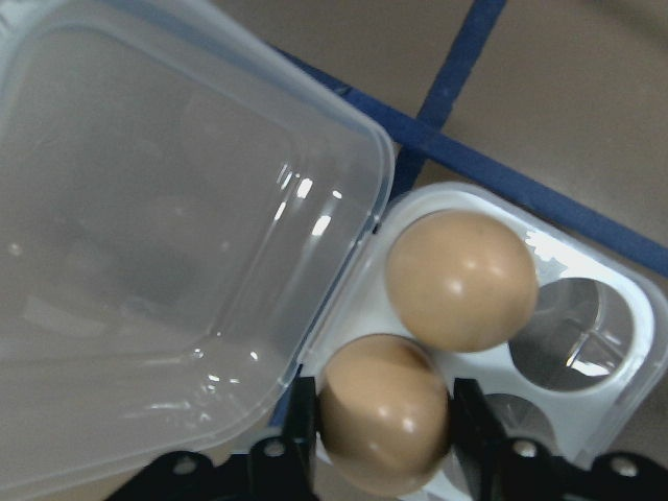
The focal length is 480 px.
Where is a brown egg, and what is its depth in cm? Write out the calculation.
Position in the image: (383, 396)
Edges: (320, 414), (447, 414)
Apparent size = 447 - 320 = 127 px
Actual size ≈ 3.6 cm
Distance = focal length × actual size / apparent size = 480 × 3.6 / 127 = 13.6 cm
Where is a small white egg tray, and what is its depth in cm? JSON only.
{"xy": [588, 416], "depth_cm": 16.0}
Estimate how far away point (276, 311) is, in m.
0.183
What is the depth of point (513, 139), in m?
0.171
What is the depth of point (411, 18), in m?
0.163
